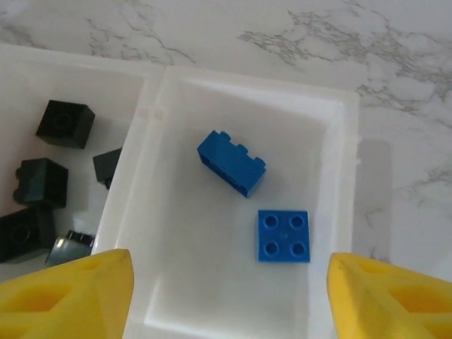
If a scanner bar swept this photo starting at its right side, which would it pass over sooner, the blue lego located at 227,159 or the marble located at 387,20? Answer: The marble.
Which way in the image should the blue lego located at 227,159 be dragged so it ends up nearer the marble located at 387,20, right or left? Answer: Right.
Pulled directly away from the camera, would the marble located at 387,20 lead the way ahead of the blue plastic brick located at 283,242? Answer: Yes.
For which would a laser rangefinder at the camera measure a longer light flight time: the marble located at 387,20 or the blue plastic brick located at 283,242? Answer: The marble.
